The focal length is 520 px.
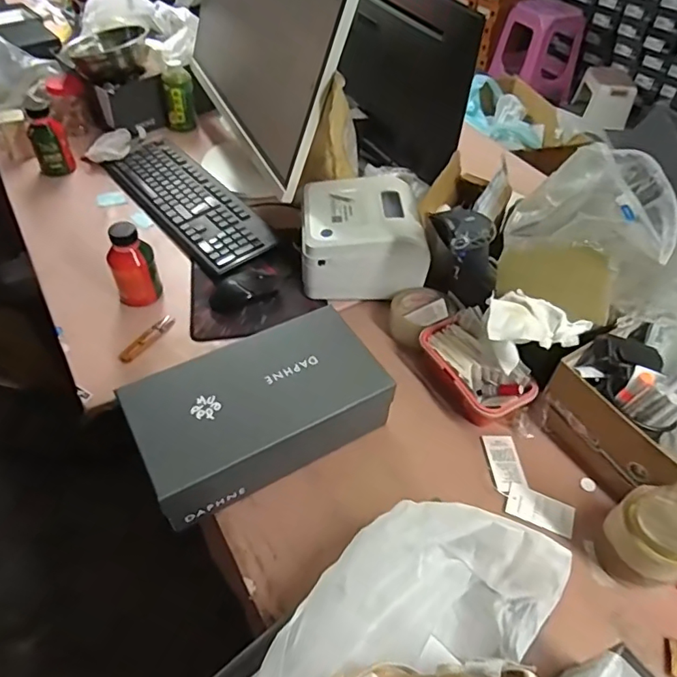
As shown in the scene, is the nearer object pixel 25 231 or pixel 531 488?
pixel 531 488

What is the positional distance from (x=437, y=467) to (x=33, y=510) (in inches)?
48.09

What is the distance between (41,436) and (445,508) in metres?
1.380

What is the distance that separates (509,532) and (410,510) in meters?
0.096

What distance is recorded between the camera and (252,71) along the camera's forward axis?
3.420ft

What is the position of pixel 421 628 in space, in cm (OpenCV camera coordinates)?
(8.2, 28.9, 51.9)

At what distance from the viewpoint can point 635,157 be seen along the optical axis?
0.647m

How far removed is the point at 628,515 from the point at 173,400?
0.517 m

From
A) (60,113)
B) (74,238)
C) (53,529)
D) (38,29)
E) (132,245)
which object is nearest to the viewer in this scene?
(132,245)

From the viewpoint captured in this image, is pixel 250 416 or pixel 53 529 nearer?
pixel 250 416

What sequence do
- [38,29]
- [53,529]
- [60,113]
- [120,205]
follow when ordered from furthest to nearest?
[38,29] → [53,529] → [60,113] → [120,205]

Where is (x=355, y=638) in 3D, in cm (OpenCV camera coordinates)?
(1.7, 29.2, 50.9)

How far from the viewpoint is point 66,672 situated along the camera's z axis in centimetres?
116.1

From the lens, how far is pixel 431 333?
75.7cm

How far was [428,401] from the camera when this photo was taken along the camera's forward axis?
0.748 meters

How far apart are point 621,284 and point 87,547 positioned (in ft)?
4.392

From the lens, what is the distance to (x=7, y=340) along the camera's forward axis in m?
1.516

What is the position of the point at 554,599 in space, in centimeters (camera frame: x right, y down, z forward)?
(20.7, 25.1, 50.1)

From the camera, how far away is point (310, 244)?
77.6 cm

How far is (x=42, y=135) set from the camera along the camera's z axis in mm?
1009

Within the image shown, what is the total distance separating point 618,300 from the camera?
724 millimetres

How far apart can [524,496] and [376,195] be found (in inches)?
19.35

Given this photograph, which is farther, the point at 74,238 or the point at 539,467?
the point at 74,238
